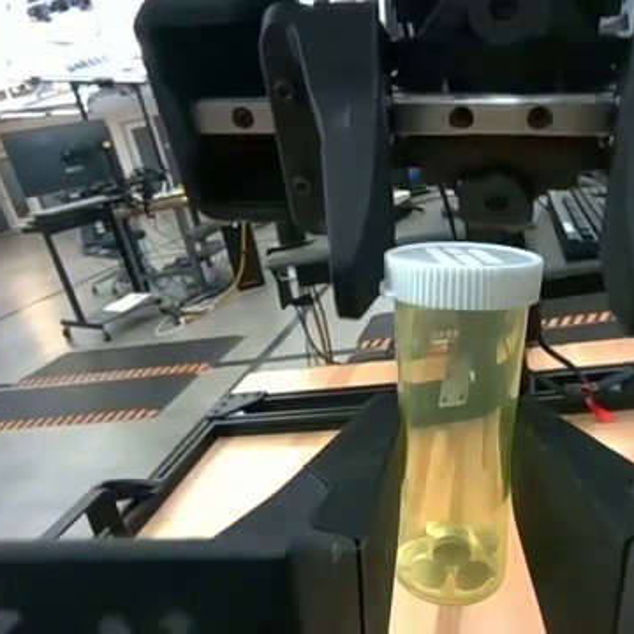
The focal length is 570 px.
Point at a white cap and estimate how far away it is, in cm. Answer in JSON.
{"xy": [446, 275], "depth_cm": 8.3}
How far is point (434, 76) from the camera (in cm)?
14.8
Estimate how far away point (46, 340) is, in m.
4.097
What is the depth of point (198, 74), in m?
0.151
